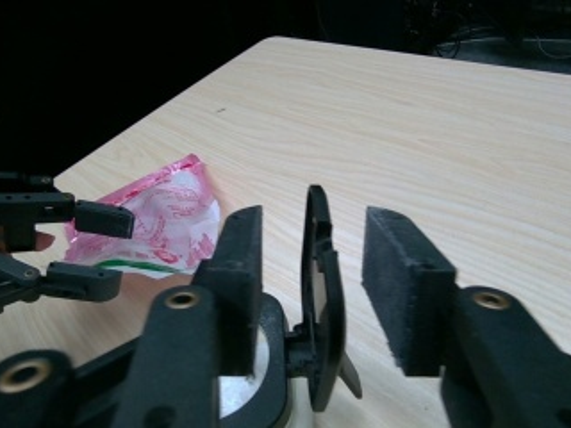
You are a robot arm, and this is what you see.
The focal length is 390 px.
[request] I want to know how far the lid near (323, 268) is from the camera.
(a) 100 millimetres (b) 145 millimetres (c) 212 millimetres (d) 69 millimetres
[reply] (a)
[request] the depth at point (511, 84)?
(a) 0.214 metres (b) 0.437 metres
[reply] (b)
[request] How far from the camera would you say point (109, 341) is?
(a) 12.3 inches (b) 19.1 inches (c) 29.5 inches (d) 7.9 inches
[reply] (a)
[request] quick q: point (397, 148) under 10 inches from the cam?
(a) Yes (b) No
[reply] (b)
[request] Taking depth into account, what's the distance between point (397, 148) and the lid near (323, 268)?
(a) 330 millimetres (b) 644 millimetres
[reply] (a)
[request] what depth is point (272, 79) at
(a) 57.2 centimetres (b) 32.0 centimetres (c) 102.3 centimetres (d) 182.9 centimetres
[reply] (a)
